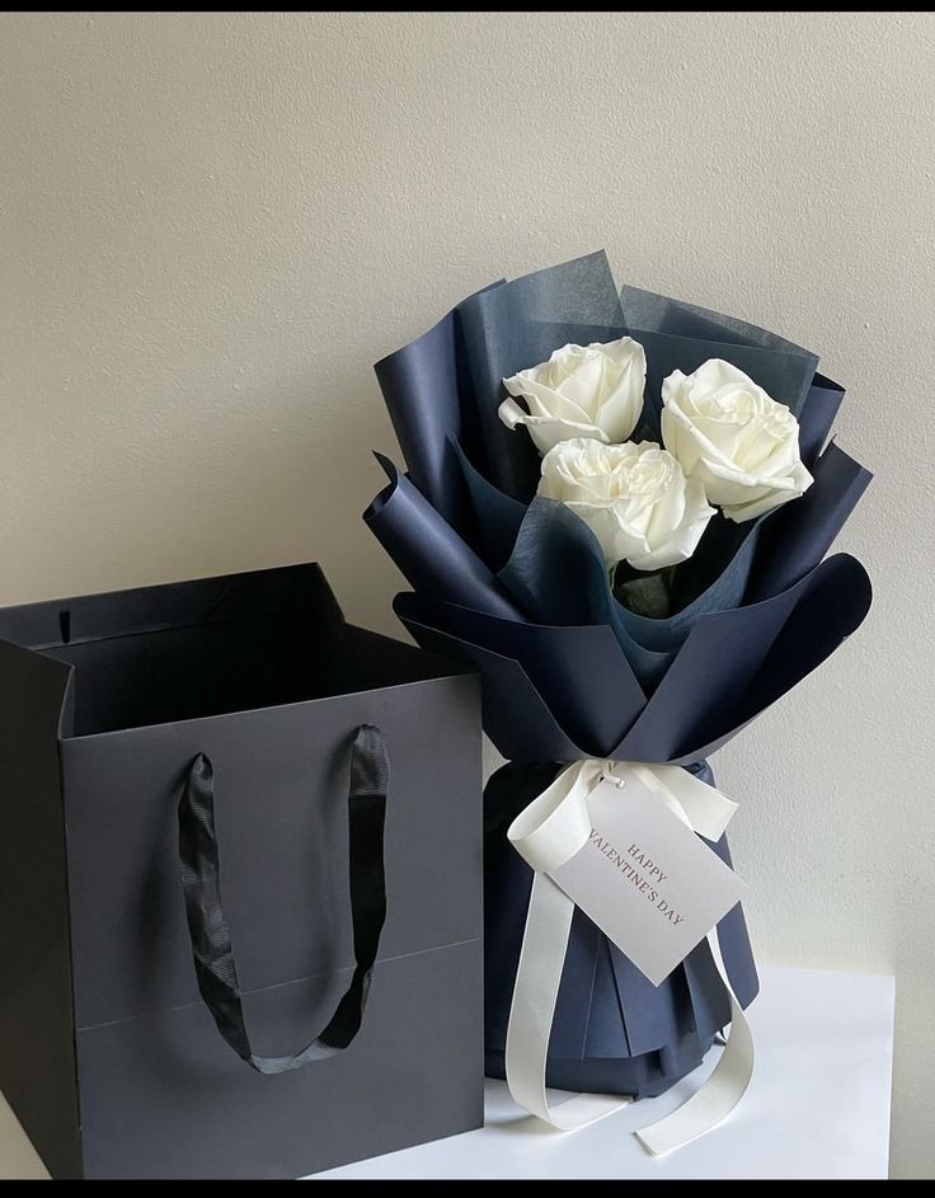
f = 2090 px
lens-to-bouquet of white roses seen at (612, 635) distance (centimetres): 100
greater camera distance (the black fabric handle seen at (215, 920), pixel (750, 275)): pixel (750, 275)
distance from pixel (750, 275) to the gift tag seen at (647, 877) (centimetres): 35
measured depth of the gift tag seen at (647, 877) (centimetres): 105
distance the bouquet of white roses seen at (612, 635) to the white satin ribbon seen at (551, 936) (centimetres): 16
less depth (pixel (332, 197) vs pixel (675, 652)): pixel (675, 652)
pixel (454, 87) depth estimate (centimetres): 118
the black fabric handle seen at (215, 920) to pixel (675, 652) straight line (centimetres): 26
